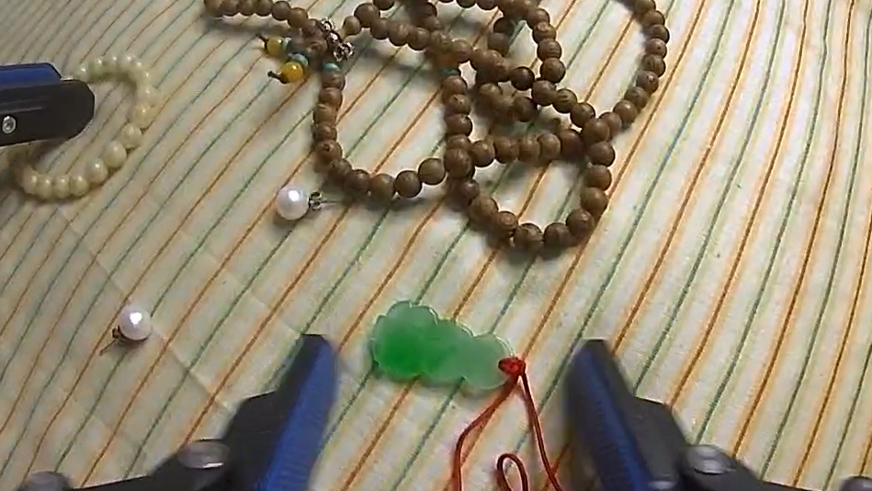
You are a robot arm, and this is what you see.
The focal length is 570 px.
Give me the longest visible dimension of the green pendant.
1) 43 mm
2) 30 mm
2
the green pendant how wide
1) 16 mm
2) 28 mm
1
What's the range from the camera to the green pendant?
1) 212 mm
2) 122 mm
2
